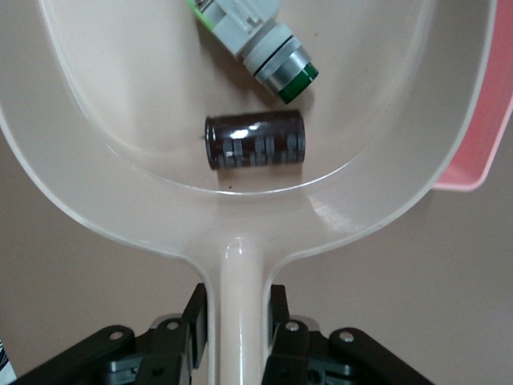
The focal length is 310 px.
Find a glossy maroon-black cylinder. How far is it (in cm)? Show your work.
Pixel: (256, 139)
Edges: (205, 144), (304, 136)
Apparent size = √((304 − 205)² + (144 − 136)²) = 99 px
Actual size ≈ 5.3 cm
Depth = focal length × actual size / apparent size = 310 × 5.3 / 99 = 16.6 cm
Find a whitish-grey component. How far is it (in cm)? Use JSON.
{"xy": [254, 42], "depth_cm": 15.8}
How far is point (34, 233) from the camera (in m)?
0.383
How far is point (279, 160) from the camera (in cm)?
16.8
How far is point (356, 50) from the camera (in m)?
0.162
